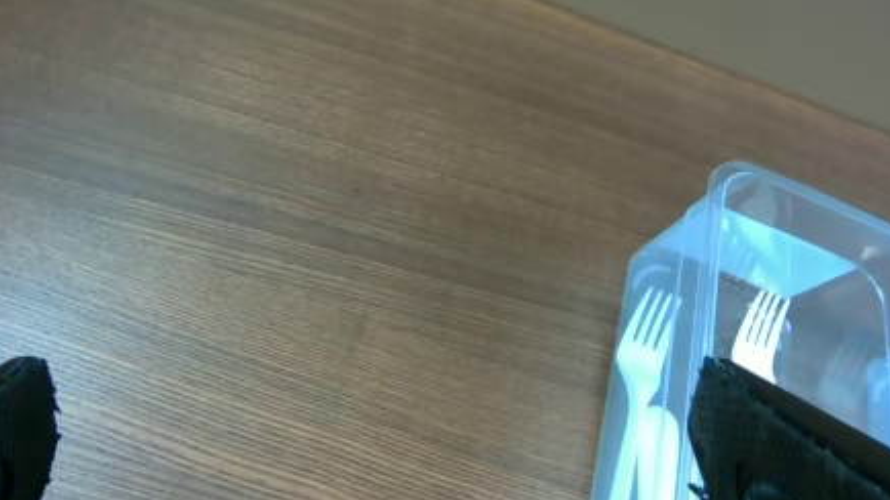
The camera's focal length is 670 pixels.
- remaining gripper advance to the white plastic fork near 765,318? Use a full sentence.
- Along the gripper's pointing direction, the white plastic fork near 765,318 lies ahead of the fingertips by 25.5cm.
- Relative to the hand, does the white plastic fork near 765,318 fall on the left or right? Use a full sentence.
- From the hand's current position, the white plastic fork near 765,318 is to the right.
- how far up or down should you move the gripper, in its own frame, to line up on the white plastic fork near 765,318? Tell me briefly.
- The gripper should go 20.0cm down.
